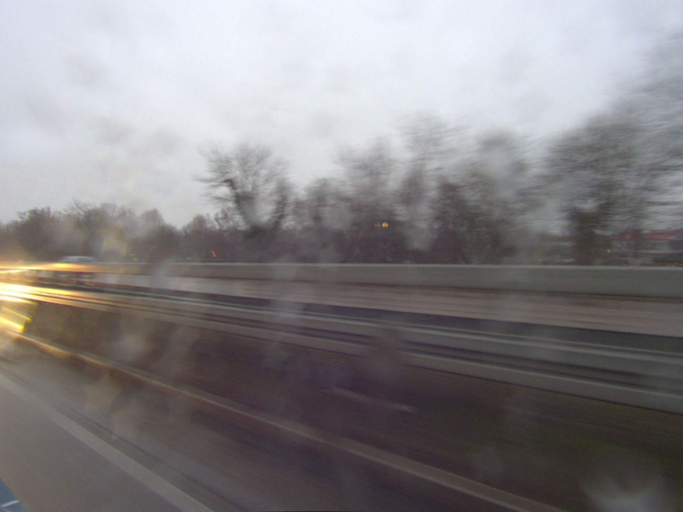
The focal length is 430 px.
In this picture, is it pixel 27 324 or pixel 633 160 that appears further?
pixel 633 160

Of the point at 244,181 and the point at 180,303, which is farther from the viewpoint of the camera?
the point at 244,181

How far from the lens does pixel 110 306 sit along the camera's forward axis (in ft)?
23.2

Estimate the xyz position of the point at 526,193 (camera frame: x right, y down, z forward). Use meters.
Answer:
(8.36, -2.78, 19.94)

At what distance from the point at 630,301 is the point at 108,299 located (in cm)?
710

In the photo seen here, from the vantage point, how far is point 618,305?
120 inches

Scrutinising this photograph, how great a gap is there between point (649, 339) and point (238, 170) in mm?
28782

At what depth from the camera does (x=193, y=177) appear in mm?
30410

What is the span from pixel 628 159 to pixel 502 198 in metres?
6.23

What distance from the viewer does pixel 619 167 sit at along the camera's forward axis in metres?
21.7

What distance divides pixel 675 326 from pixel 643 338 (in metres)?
0.42

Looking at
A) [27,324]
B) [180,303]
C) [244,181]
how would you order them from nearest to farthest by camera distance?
[180,303], [27,324], [244,181]

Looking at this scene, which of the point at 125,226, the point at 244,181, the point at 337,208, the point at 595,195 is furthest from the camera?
the point at 125,226

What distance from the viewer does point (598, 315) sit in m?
3.03

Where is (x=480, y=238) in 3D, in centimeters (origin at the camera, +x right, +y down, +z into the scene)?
(855, -108, 2712)

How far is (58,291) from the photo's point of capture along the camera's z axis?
8.38 metres

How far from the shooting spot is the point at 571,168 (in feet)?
62.7

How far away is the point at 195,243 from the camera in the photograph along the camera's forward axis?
73853 millimetres

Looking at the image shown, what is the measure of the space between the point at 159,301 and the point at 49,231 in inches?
2759

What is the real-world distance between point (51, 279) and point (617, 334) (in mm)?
11436

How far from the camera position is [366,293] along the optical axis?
13.7ft

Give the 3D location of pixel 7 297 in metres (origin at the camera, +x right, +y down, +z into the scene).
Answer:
(-10.30, 1.23, 12.47)

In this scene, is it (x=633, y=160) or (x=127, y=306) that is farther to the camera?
(x=633, y=160)
